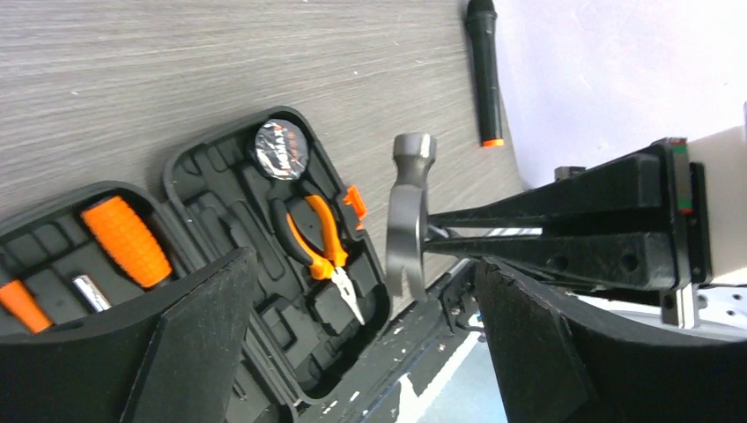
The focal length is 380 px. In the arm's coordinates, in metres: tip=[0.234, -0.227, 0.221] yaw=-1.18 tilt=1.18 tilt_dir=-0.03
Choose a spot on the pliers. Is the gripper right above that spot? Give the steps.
Pliers: pixel (325, 266)
Where the gripper would land: (178, 261)
Offset right in the picture ≈ 0.124 m
Offset up in the picture ≈ -0.004 m
Picture right, in the arm's axes = (cos(yaw), sin(yaw)) = (cos(-1.18), sin(-1.18)) = (0.381, -0.925)
Picture up, in the arm's axes = (-sin(yaw), cos(yaw)) = (0.925, 0.381)
Move = offset right * picture right + offset up * picture up = 0.124 * (0.381, -0.925) + (-0.004) * (0.925, 0.381) = (0.044, -0.116) m
Goal = tip + move = (0.234, -0.227) + (0.044, -0.116) = (0.278, -0.343) m
Distance to move = sqrt(0.044^2 + (-0.116)^2) = 0.124 m
Lined up (within 0.02 m)? 0.124 >= 0.02, so no
